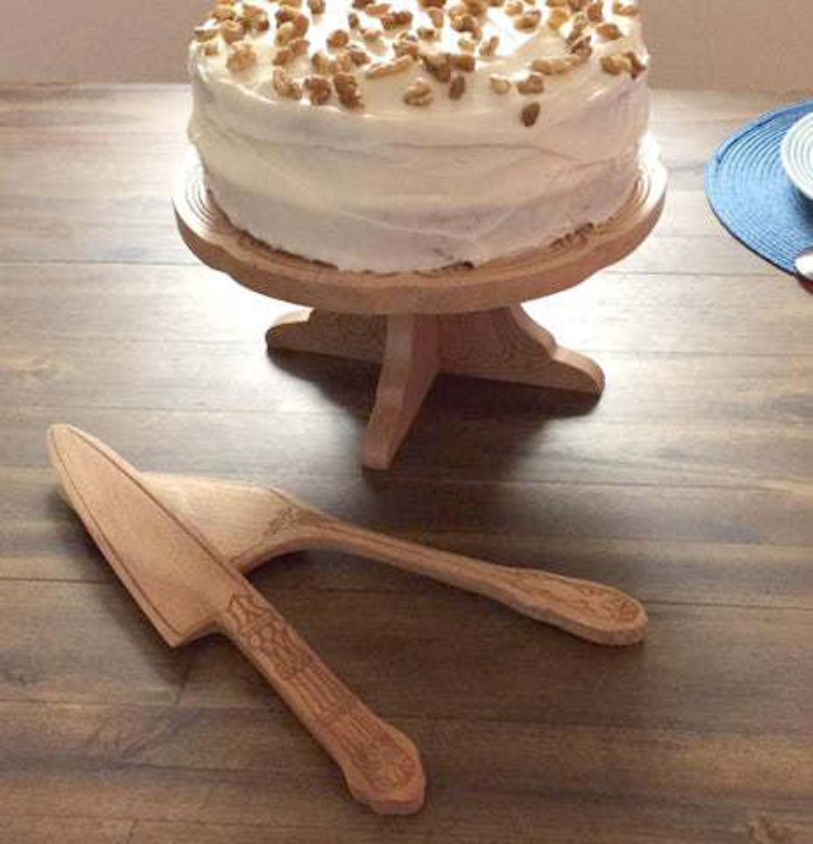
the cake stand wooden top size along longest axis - 21.3 cm
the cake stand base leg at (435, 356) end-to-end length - 17.7 cm
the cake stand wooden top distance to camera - 98.3 cm
